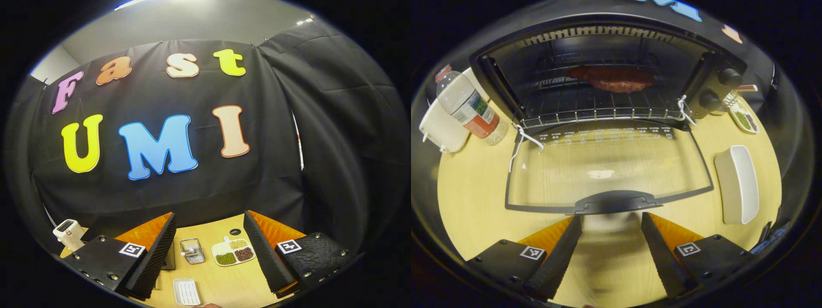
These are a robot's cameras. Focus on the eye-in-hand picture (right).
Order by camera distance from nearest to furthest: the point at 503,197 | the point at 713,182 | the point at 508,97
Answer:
1. the point at 508,97
2. the point at 503,197
3. the point at 713,182

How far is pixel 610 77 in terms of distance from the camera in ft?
0.52

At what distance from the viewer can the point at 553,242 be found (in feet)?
0.25

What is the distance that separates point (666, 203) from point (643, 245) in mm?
75

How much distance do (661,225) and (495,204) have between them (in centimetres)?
24.6

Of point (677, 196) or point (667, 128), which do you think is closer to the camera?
point (677, 196)

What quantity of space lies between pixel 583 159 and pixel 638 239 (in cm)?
15.0

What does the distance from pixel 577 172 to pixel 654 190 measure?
0.361 ft

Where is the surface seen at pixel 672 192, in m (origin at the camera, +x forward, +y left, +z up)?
(0.181, -0.083, -0.062)

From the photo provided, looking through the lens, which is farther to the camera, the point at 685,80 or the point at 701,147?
the point at 701,147

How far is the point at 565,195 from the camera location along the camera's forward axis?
0.17 m

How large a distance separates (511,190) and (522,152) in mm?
72

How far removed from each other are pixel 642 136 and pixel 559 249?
201 mm

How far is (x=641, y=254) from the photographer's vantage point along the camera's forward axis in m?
0.14

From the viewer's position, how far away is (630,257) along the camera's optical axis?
135 millimetres

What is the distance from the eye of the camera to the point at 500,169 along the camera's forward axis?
172 mm

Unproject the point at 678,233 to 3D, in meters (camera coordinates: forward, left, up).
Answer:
(0.090, -0.055, -0.075)

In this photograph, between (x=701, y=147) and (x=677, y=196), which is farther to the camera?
(x=701, y=147)

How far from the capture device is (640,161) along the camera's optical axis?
0.20m

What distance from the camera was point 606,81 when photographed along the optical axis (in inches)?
6.02

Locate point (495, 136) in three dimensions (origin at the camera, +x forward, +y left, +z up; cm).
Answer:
(17.5, 21.7, 3.9)

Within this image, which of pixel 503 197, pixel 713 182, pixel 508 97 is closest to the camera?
pixel 508 97

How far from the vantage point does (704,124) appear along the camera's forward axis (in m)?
0.26
